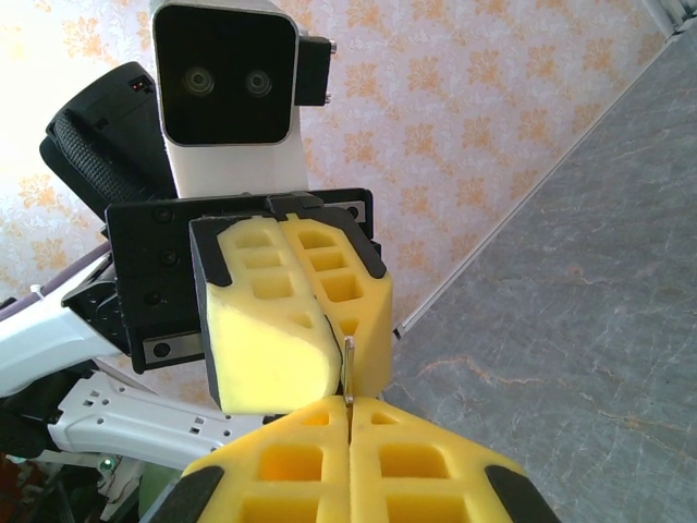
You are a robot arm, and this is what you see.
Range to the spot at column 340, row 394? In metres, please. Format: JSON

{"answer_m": 0.093}

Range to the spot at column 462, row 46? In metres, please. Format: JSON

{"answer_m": 0.627}

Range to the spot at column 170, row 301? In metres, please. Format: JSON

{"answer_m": 0.151}

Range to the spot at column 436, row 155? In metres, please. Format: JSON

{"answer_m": 0.671}

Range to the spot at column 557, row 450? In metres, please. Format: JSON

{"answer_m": 0.343}

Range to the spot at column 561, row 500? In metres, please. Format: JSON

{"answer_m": 0.316}

